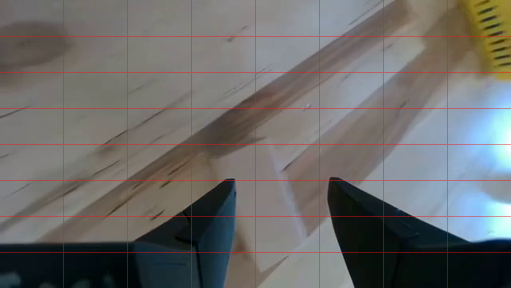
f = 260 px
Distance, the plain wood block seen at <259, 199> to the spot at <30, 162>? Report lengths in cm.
About 10.3 centimeters apart.

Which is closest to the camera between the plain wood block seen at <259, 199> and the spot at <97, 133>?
the spot at <97, 133>

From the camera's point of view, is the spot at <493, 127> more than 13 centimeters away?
Yes.

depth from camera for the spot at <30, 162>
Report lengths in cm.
It's 10.1 centimeters away.

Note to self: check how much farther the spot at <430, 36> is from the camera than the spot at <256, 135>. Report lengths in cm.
Roughly 6.7 centimeters.

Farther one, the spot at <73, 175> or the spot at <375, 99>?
The spot at <375, 99> is deeper.

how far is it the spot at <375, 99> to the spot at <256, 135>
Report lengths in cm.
Close to 9.5 centimeters.

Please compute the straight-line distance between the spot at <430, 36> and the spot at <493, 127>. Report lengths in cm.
They're about 11.9 centimeters apart.

